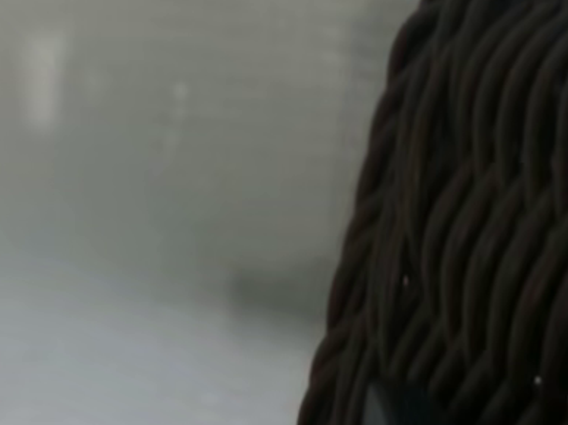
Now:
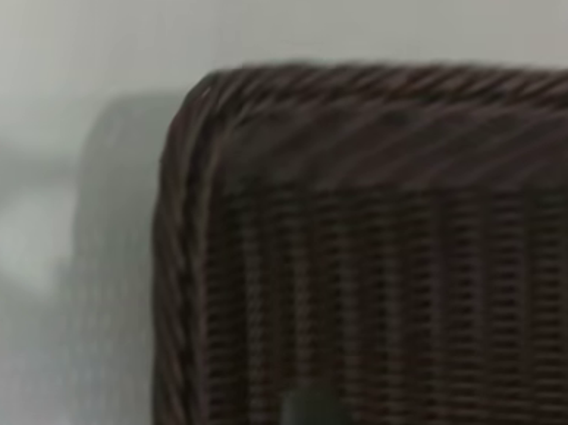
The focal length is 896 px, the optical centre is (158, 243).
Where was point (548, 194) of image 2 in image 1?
out of view
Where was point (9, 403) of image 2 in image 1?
[14, 242]
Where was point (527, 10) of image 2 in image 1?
out of view
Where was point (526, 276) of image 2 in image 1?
out of view
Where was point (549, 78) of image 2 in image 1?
out of view
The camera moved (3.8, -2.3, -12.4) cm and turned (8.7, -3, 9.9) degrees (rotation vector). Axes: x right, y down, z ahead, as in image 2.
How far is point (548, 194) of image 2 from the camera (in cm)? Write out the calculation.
In image 1: out of view, so can't triangulate
Estimated depth ≈ 40.6 cm
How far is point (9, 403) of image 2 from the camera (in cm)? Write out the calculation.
In image 1: (14, 242)
Lens distortion: small
Without the rotation = (14, 242) rotated by (-8.7, 3, -9.9) degrees = (74, 399)
Shift in x = 74 - 9 = 65 px
Pixels from centre = 74 - 158 = -84 px
Depth = (focal length * move right - pixels from centre * move ahead) / shift = (896 * 3.8 - (-84) * (-12.4)) / 65 = (3404.8 - 1041.6) / 65 = 2363.2 / 65 = 36.4 cm
